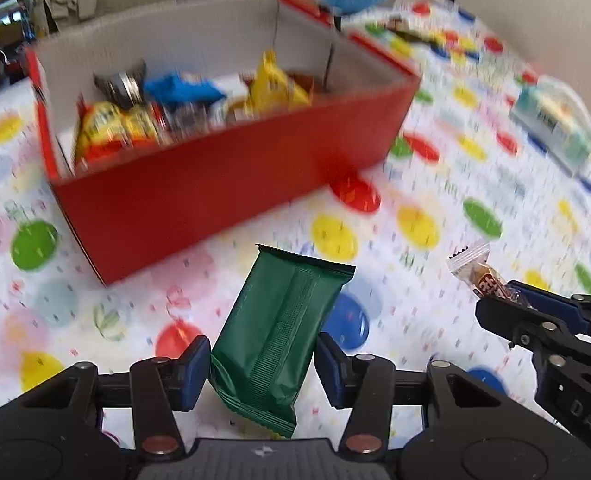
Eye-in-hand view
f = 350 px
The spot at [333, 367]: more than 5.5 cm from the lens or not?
Yep.

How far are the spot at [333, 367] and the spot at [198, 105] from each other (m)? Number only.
0.269

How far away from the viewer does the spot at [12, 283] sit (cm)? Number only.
19.4

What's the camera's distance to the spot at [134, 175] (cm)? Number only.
15.3

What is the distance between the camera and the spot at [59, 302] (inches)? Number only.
7.7

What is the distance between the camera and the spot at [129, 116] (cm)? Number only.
22.8

